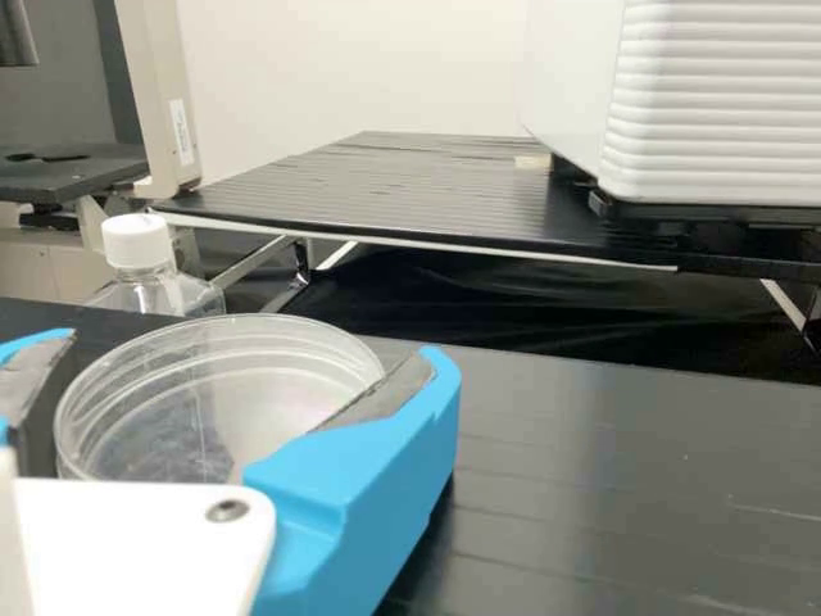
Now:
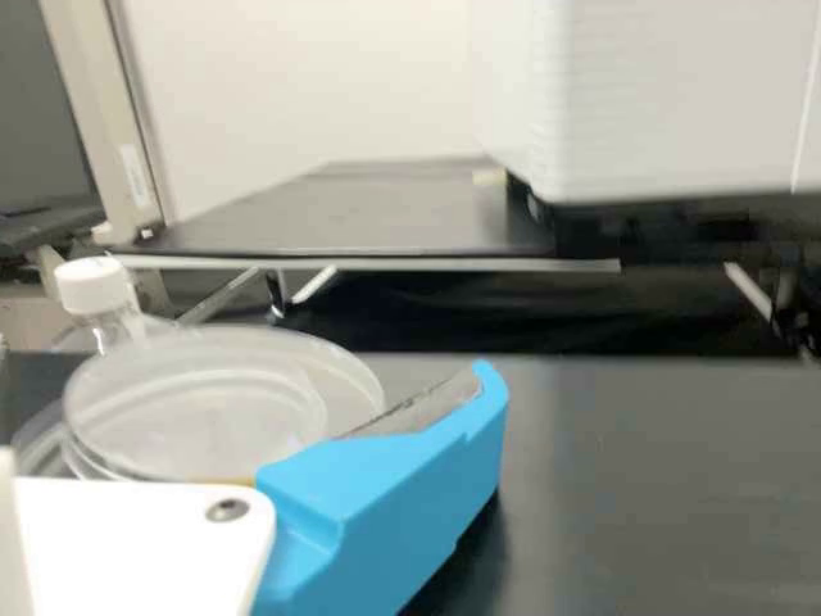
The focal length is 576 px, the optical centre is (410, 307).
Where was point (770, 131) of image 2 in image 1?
out of view
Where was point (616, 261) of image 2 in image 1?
[669, 262]
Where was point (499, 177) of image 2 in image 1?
[543, 164]
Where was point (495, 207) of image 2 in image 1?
[537, 193]
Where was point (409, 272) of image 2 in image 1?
[435, 251]
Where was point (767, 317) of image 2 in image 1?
[799, 328]
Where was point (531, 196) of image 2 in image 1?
[592, 189]
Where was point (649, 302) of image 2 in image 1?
[678, 302]
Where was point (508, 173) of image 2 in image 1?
[555, 162]
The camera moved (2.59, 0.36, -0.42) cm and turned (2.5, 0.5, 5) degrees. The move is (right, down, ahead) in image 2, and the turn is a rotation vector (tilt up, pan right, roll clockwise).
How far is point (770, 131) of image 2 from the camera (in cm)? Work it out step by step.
In image 1: out of view, so can't triangulate
Estimated depth ≈ 29.2 cm
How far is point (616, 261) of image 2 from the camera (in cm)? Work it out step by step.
In image 1: (669, 262)
Lens distortion: small
With the camera's turn undone = (669, 262) rotated by (-2.5, -0.5, -5) degrees = (658, 265)
Parallax in x = 658 - 616 = 42 px
Pixels from centre = 658 - 410 = 248 px
Depth = (focal length × move right - pixels from centre × move ahead) / parallax = (576 × 2.59 - 248 × (-0.42)) / 42 = (1491.84 - (-104.16)) / 42 = 1596 / 42 = 38.0 cm
